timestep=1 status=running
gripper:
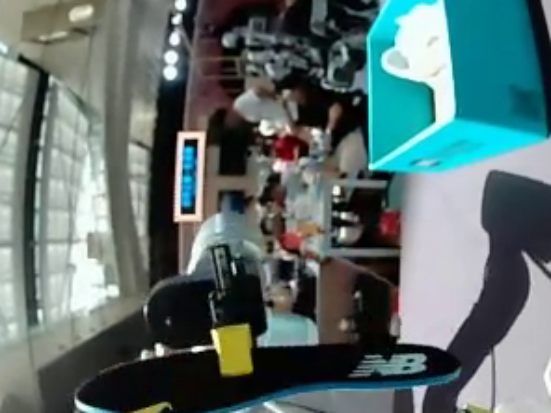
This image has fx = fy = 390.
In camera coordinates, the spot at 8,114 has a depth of 15.6 ft.
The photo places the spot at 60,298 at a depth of 17.8 ft.
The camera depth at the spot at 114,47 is 19.0 ft.
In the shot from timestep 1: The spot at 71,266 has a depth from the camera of 19.0 ft.
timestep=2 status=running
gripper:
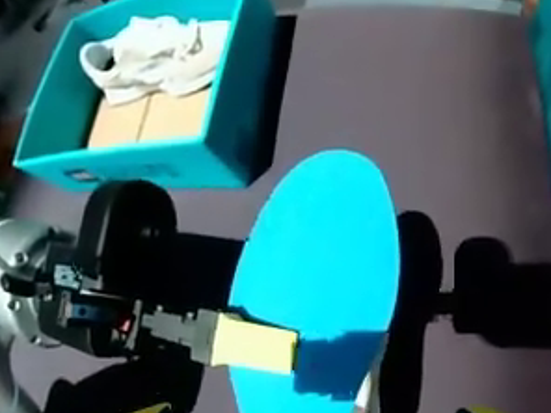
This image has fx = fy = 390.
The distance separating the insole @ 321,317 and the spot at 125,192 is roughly 0.5 ft.
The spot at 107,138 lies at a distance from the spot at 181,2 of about 0.9 ft.
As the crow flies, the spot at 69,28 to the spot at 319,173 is 2.1 ft.
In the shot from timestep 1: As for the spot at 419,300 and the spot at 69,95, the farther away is the spot at 69,95.
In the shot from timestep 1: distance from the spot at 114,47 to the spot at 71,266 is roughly 12.0 ft
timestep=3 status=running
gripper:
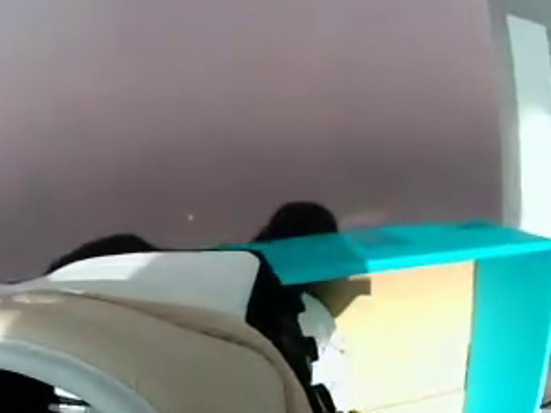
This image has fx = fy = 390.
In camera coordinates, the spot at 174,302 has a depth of 0.3 ft.
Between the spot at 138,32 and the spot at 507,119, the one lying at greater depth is the spot at 507,119.
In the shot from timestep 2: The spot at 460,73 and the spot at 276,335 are 1.6 ft apart.
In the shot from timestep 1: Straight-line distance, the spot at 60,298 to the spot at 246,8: 17.4 ft.
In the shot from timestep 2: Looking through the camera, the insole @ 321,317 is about 0.6 ft away.
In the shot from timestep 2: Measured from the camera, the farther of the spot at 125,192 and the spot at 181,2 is the spot at 181,2.
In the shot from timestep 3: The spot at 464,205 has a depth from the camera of 1.3 ft.
